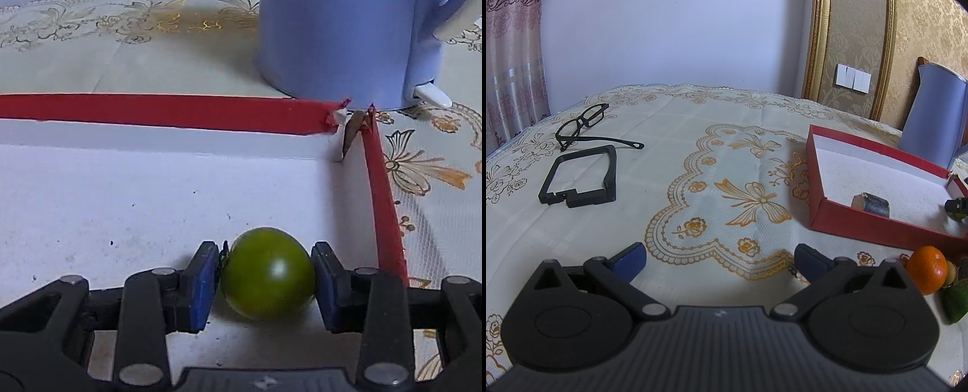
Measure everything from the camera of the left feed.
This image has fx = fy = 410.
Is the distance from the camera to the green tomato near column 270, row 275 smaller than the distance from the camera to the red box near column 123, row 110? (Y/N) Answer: Y.
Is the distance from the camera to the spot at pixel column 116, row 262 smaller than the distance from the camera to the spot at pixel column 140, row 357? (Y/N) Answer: N.
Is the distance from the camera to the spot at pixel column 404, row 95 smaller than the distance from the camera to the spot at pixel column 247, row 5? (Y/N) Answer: Y.
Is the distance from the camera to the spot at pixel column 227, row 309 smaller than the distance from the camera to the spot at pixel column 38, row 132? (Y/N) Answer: Y.
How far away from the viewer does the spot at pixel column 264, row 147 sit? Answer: 220 mm.
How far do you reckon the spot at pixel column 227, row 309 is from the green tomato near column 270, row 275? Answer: 43 mm.
